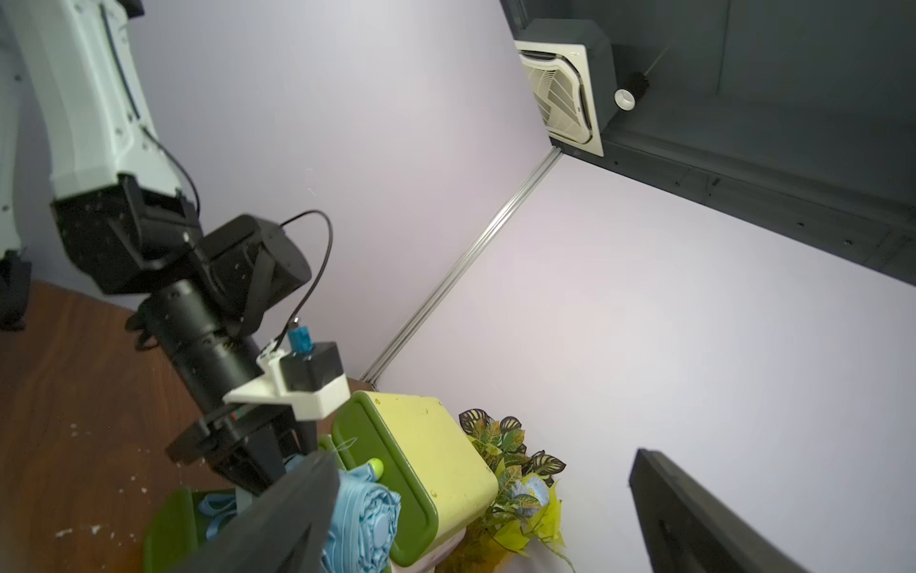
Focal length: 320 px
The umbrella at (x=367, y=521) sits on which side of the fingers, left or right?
left
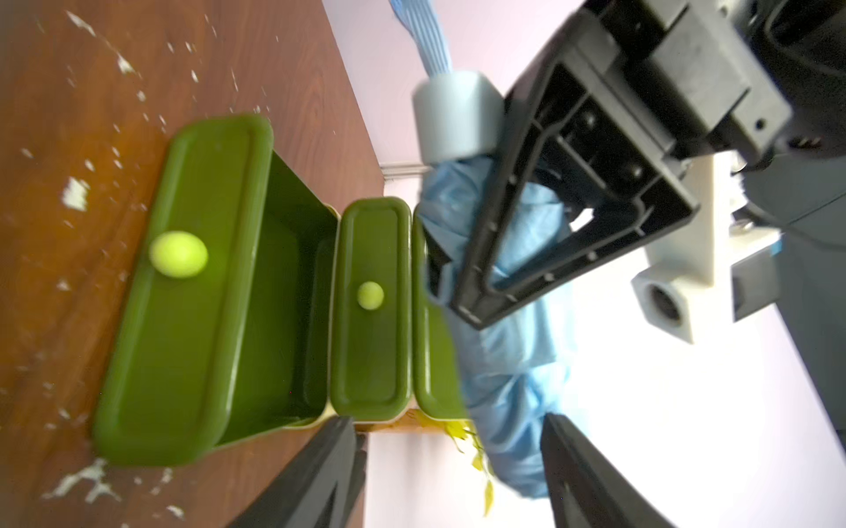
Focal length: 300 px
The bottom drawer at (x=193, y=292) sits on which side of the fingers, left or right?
left
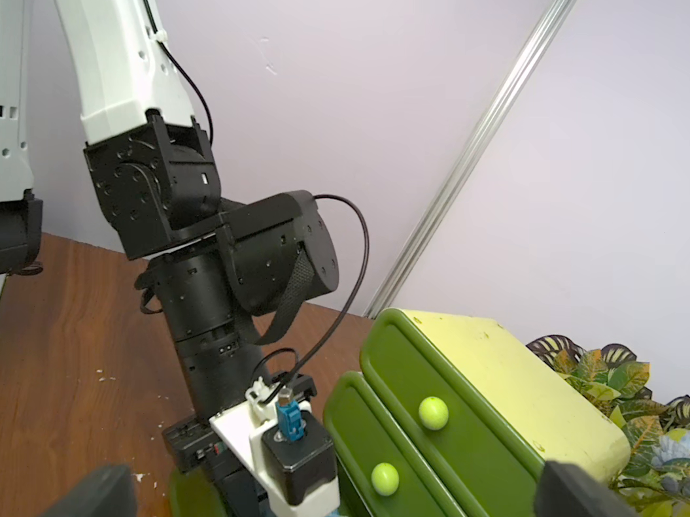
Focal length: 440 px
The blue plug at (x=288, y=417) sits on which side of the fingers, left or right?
left
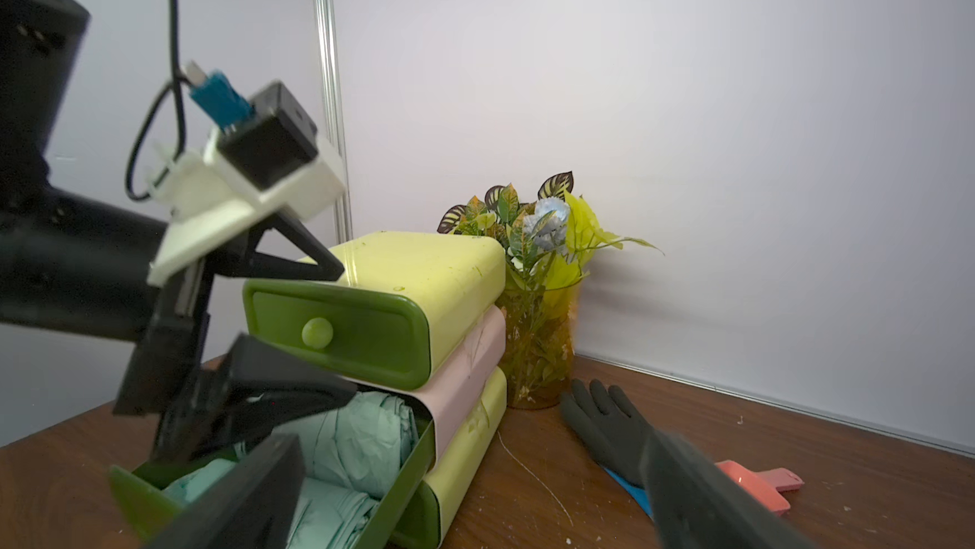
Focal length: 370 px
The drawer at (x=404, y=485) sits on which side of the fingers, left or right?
left
